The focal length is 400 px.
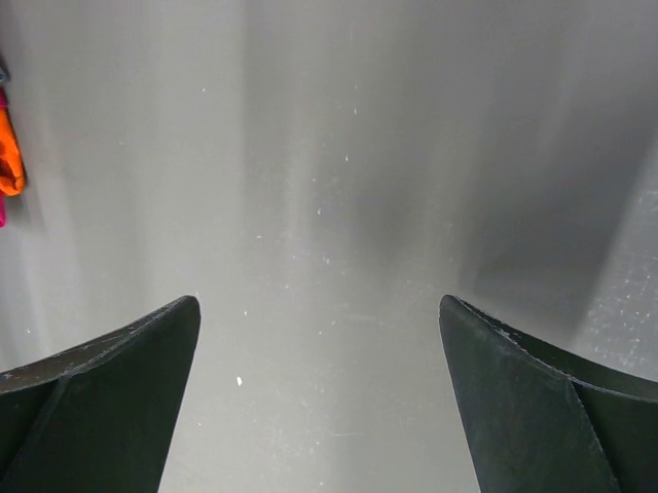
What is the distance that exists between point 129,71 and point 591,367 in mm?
234

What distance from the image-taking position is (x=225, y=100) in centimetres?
18.4

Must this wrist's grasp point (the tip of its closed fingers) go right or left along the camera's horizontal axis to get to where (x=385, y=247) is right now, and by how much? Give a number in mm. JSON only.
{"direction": "right", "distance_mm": 27}

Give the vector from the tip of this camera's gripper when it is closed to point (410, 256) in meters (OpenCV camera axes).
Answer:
(0.037, -0.018, 0.015)

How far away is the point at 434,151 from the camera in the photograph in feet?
0.479

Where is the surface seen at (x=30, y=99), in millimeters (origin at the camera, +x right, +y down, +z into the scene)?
(-195, -98, 259)

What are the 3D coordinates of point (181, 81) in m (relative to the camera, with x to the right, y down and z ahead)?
(-0.071, -0.081, 0.193)

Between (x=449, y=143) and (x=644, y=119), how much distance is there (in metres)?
0.055

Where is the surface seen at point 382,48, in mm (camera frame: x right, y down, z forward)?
(19, -72, 143)

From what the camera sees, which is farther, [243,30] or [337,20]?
[243,30]

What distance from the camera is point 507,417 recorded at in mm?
95

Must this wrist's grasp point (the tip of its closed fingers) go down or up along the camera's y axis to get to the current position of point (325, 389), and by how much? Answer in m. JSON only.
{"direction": "down", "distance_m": 0.053}

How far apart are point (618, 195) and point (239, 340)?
19.2cm

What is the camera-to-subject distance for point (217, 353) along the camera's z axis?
24.7cm

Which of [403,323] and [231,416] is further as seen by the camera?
[231,416]

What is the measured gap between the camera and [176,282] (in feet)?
0.801

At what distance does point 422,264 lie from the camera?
0.533ft

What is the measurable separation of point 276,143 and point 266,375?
131 millimetres

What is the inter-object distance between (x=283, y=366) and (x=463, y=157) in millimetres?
145

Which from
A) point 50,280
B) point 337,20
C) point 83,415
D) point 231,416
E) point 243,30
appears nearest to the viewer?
point 83,415

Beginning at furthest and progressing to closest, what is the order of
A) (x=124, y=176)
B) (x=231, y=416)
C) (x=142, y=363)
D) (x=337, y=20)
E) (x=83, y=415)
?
(x=231, y=416) → (x=124, y=176) → (x=337, y=20) → (x=142, y=363) → (x=83, y=415)

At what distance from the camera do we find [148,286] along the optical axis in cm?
26.0

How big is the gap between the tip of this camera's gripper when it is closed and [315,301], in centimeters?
4.7

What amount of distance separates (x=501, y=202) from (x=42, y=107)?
280mm

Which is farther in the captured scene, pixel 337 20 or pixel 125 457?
pixel 337 20

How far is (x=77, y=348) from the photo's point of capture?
93 millimetres

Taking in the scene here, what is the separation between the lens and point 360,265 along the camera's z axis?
0.580 feet
